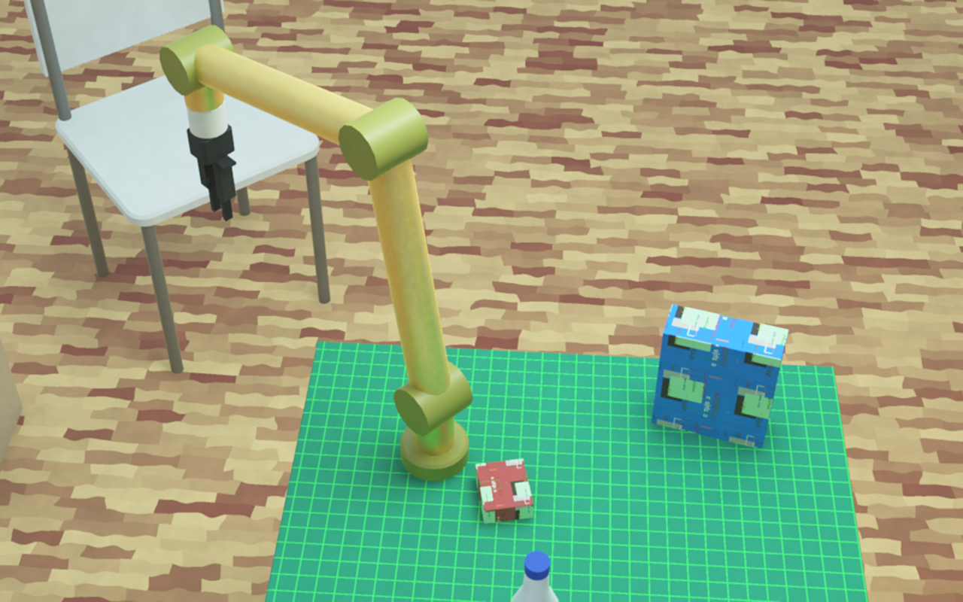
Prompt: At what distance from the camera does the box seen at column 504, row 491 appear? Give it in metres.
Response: About 2.03 m from the camera.

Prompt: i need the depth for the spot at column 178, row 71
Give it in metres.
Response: I'd say 2.04 m.

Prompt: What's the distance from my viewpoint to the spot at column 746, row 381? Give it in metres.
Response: The camera is 2.04 m from the spot at column 746, row 381.

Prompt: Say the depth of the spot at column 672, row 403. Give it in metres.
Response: Close to 2.12 m.

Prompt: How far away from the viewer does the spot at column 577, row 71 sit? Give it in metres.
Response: 4.03 m.

